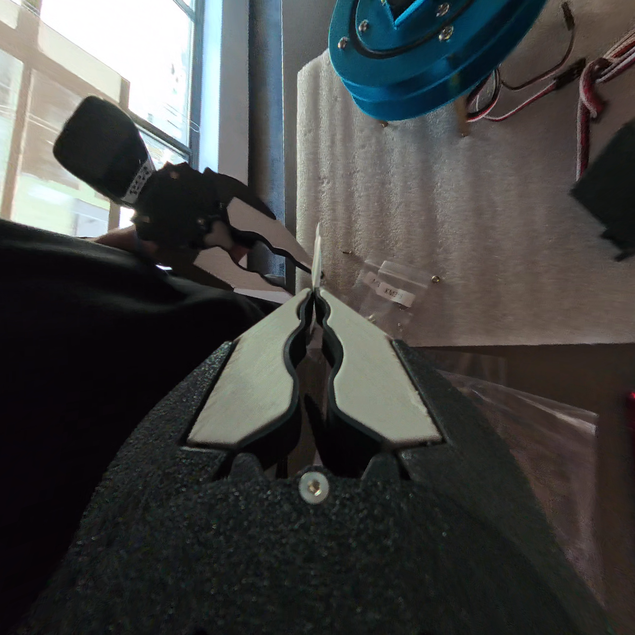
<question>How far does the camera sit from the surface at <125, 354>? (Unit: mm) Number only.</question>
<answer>229</answer>
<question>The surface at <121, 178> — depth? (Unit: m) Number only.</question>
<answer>0.169</answer>
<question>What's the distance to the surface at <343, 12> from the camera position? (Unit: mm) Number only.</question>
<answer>176</answer>
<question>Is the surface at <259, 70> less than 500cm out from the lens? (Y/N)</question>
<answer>Y.</answer>
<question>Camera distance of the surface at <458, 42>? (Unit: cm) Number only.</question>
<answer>13.1</answer>
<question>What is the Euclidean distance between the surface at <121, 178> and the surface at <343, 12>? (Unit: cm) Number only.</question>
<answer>18.1</answer>
